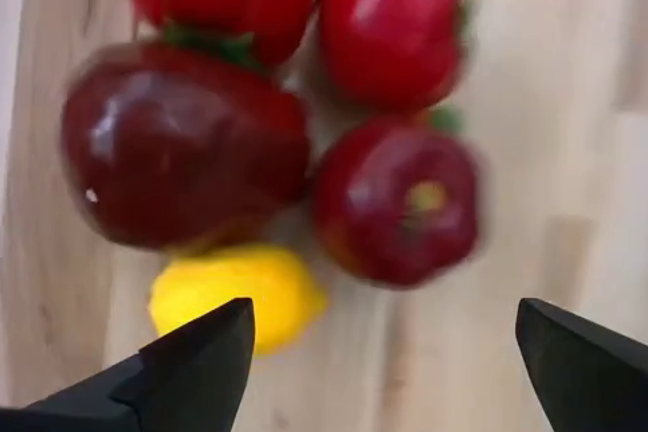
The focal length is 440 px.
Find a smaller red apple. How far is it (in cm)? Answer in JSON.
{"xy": [397, 201], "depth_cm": 14.9}
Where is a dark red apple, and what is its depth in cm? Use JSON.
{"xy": [181, 141], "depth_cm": 13.2}
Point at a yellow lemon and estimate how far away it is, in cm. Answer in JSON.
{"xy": [212, 278], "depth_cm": 15.8}
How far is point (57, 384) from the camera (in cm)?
19.0
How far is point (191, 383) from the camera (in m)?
0.072
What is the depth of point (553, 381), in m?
0.091
